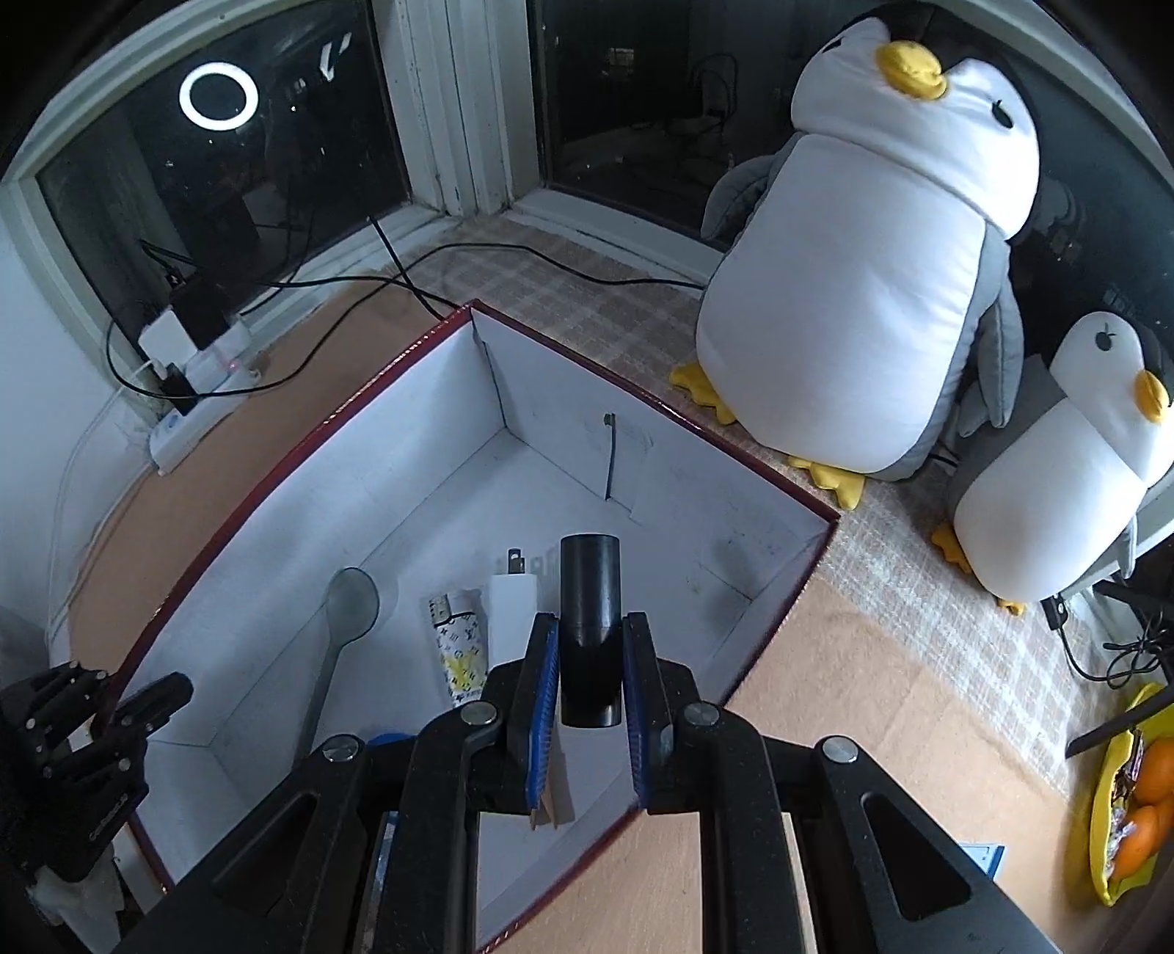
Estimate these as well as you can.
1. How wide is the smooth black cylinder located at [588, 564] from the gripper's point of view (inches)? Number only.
0.6
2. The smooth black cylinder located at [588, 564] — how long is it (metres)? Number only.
0.051
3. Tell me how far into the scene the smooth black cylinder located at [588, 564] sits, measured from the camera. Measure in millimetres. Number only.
118
